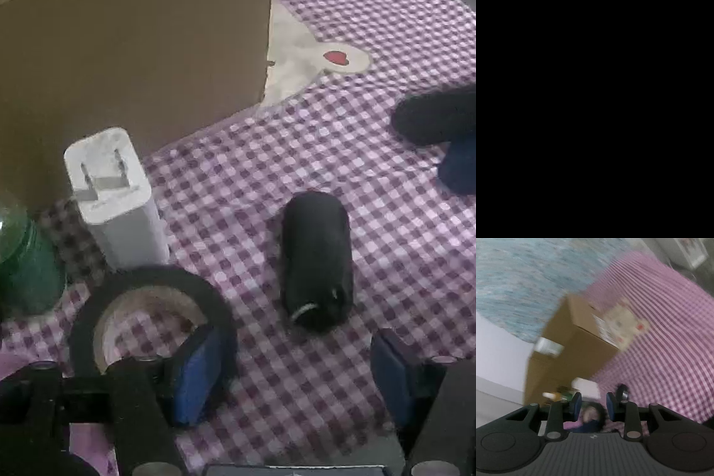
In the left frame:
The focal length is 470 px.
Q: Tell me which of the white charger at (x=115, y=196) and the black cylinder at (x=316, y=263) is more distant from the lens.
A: the black cylinder
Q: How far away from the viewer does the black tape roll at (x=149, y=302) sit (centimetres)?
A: about 18.0 cm
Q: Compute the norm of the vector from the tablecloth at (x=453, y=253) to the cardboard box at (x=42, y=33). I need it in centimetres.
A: about 19.4 cm
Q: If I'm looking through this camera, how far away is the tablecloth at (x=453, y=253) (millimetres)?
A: about 210 mm
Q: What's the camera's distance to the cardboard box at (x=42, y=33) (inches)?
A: about 5.5 in
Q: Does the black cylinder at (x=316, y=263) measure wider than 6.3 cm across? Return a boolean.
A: false
